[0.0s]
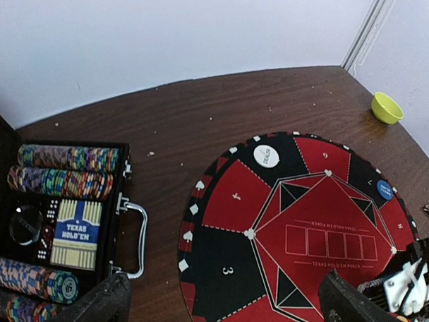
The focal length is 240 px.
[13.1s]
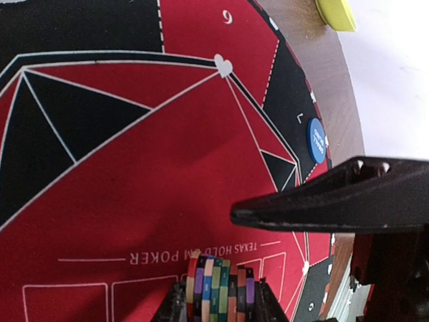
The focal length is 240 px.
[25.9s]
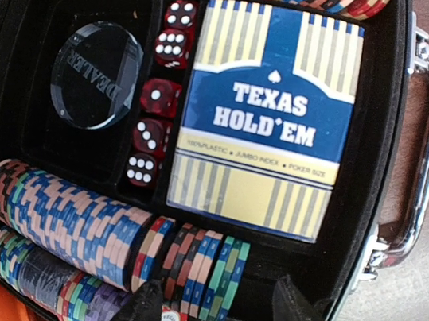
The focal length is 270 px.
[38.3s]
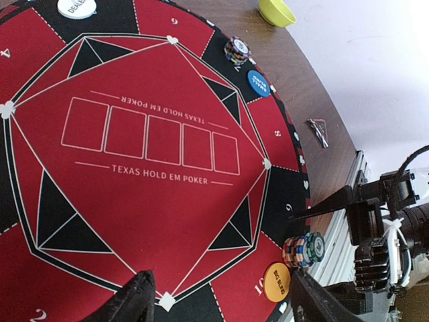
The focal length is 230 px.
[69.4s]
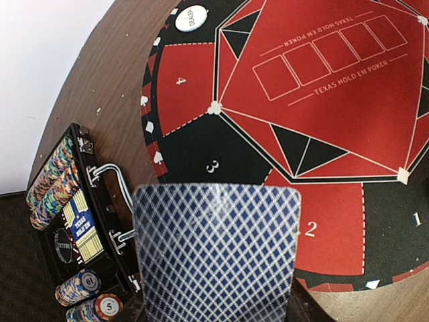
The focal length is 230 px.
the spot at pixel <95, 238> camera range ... 257 millimeters
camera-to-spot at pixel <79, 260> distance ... 274 millimeters
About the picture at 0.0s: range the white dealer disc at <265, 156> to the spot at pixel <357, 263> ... 245 millimeters
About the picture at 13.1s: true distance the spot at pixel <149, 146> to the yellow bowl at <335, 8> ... 399 millimeters
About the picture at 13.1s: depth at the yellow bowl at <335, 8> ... 315 millimeters
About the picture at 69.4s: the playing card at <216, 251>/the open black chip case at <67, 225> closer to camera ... the playing card
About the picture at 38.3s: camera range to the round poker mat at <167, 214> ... 187 millimeters
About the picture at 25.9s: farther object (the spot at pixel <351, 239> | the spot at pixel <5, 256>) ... the spot at pixel <5, 256>
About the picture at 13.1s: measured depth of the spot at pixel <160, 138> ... 108 millimeters
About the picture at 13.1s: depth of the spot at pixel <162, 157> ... 109 millimeters
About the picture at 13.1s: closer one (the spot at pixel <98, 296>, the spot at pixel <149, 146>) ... the spot at pixel <98, 296>
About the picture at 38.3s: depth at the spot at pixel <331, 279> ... 320 millimeters
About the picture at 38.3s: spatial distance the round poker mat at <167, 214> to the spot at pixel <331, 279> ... 307 millimeters
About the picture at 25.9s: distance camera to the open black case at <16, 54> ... 115 millimeters
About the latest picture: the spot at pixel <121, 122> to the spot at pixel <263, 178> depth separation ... 77 millimeters
